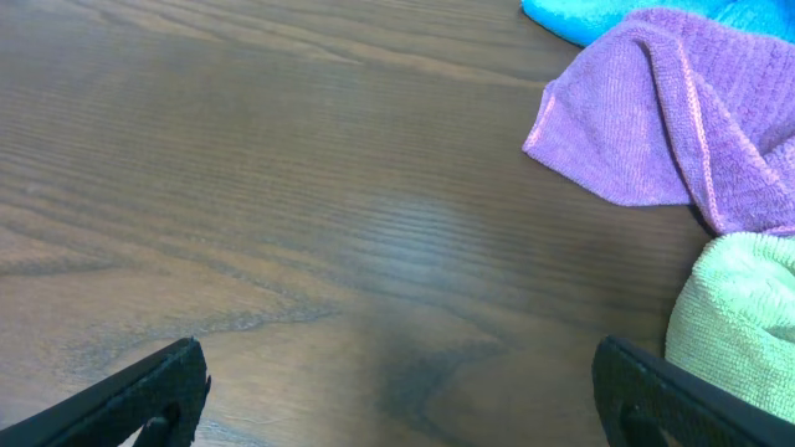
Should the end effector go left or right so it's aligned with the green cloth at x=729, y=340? right
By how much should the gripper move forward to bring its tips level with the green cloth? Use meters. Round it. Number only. 0.06
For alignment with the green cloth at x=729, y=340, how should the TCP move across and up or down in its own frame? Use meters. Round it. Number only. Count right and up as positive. [0.14, -0.04]
